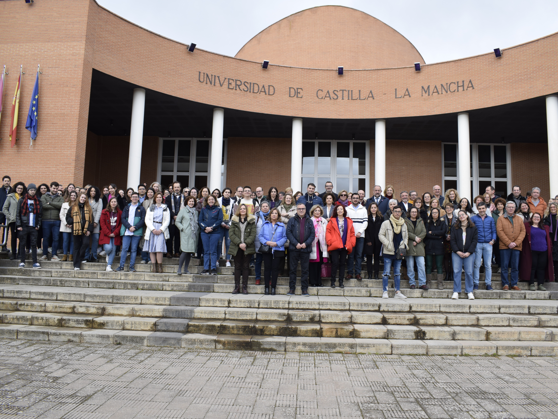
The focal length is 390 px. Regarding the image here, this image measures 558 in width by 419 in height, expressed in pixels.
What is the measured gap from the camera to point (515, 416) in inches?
130

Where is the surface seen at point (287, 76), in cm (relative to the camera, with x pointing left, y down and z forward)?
(-32, -498, 1446)

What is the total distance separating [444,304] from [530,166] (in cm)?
1399

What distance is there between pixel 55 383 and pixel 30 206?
18.3 feet

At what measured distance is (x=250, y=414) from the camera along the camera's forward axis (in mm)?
3309

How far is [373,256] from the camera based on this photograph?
26.7 ft

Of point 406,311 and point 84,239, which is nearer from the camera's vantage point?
point 406,311

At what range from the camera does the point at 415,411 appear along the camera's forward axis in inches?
133

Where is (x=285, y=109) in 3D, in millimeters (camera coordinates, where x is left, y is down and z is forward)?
(-261, -3757, 14467)

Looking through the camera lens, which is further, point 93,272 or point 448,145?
point 448,145

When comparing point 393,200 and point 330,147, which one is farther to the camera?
point 330,147

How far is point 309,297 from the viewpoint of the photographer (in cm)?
681

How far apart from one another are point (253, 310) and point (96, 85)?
10738 mm

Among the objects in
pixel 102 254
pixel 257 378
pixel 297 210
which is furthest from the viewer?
pixel 102 254

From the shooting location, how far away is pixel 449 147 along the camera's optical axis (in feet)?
56.5

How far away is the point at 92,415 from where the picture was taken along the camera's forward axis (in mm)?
3259

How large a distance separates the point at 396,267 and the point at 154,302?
4378mm

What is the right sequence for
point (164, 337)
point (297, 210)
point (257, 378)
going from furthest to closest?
point (297, 210), point (164, 337), point (257, 378)

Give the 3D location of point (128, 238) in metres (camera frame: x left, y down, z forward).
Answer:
(3.19, 0.61, 8.26)

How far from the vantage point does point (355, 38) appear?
17674 mm

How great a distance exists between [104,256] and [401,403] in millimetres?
7545

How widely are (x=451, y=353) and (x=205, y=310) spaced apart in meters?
3.54

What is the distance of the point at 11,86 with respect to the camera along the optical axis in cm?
1135
